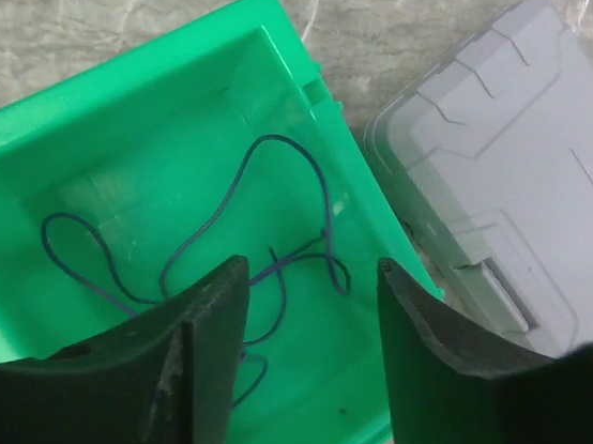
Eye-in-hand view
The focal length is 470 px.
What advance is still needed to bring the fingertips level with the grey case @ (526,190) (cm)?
6.0 centimeters
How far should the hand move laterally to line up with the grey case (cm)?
right 9.5 centimeters
